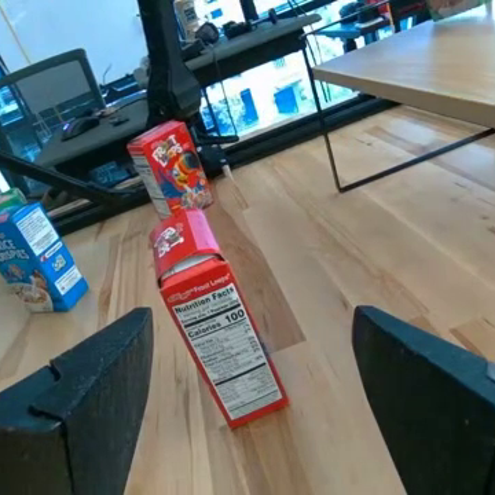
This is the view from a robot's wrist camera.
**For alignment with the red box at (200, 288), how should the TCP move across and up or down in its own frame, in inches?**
0.8 left and 1.8 down

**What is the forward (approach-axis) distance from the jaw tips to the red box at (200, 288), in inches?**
4.6

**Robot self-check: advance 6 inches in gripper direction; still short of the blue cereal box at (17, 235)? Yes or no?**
yes

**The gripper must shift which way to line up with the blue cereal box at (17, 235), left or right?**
left

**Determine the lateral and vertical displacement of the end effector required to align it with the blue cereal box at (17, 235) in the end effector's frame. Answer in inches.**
8.7 left and 3.8 down

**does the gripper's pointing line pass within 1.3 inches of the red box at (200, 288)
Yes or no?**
no

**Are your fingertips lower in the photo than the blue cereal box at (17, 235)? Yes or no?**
yes

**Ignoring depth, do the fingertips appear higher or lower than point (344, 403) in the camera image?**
higher

